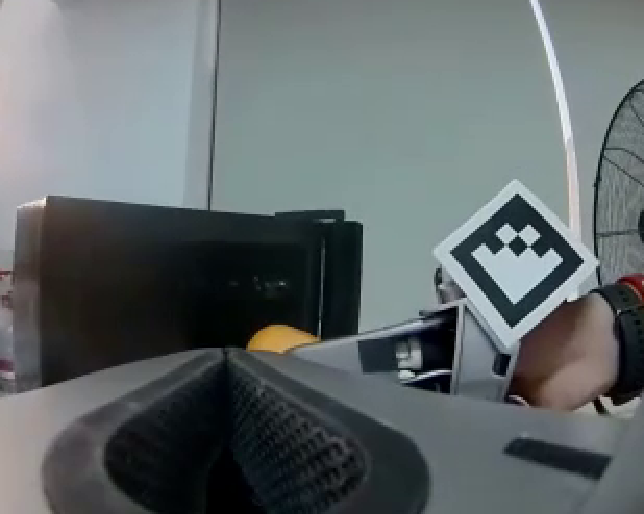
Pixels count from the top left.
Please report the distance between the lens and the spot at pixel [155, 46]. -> 53.7 in
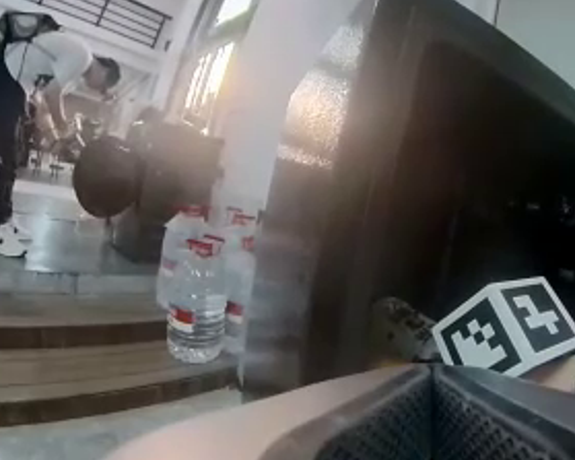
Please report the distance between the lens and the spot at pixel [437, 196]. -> 19.7 in
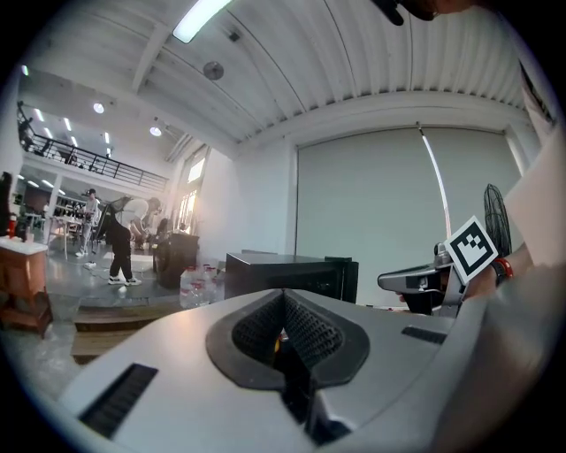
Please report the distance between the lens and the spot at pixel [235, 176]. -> 96.2 in
